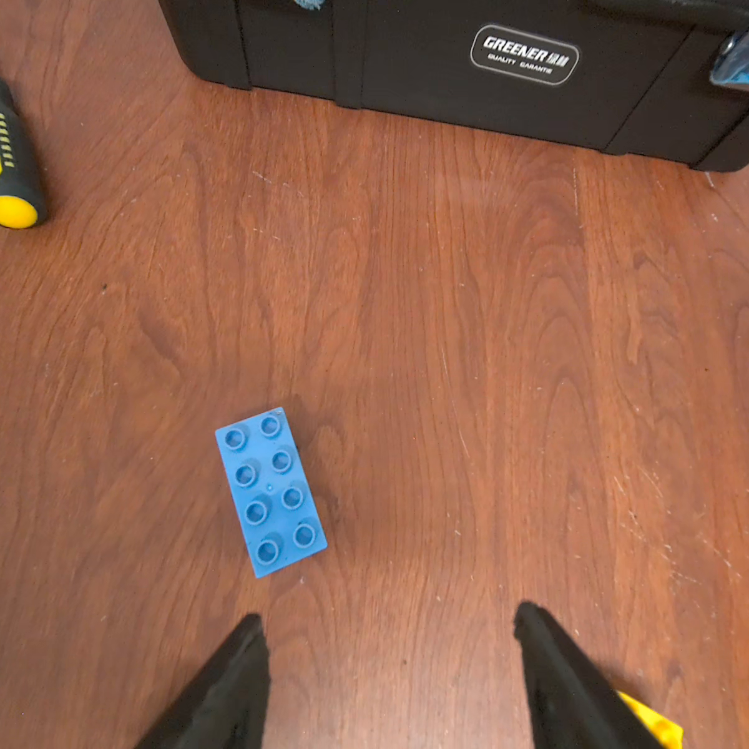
**Question:** What's the hand-relative offset to the toolbox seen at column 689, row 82? (Unit: millimeters) No need to be exact.
**Answer:** Right 158 millimetres / up 121 millimetres / forward 212 millimetres

**Question:** Please report the distance between the fingertips and the blue brick seen at column 260, row 456. (Unit: millimeters) No need to be exact.
**Answer:** 112 millimetres

**Question:** How far forward must the end effector still travel before its fingertips come level with the yellow-tipped screwdriver? (Unit: millimeters) No need to be exact.
**Answer:** 159 millimetres

